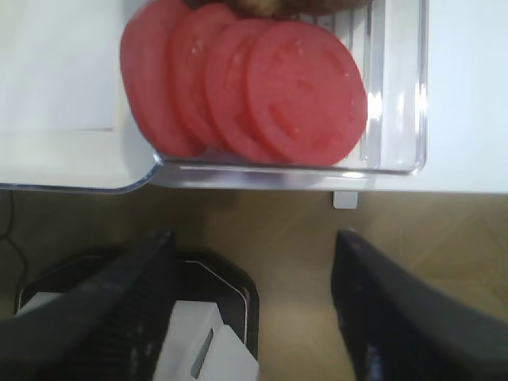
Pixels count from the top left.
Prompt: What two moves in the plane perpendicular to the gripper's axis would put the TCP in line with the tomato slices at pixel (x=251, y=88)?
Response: left: 0.1 centimeters, then up: 4.0 centimeters

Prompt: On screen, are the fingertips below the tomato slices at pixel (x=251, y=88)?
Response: yes

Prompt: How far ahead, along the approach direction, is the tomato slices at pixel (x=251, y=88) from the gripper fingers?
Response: 8.6 centimeters

